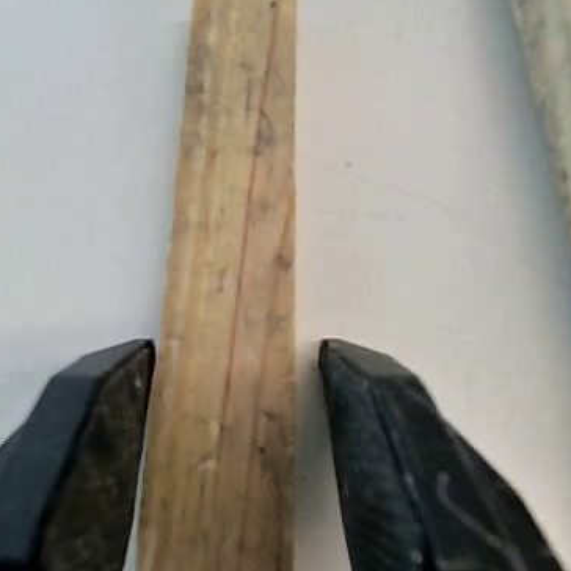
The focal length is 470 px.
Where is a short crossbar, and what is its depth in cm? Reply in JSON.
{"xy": [234, 287], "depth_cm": 9.7}
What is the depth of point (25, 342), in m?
0.11
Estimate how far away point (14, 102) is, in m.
0.12
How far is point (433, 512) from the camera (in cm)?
5.7
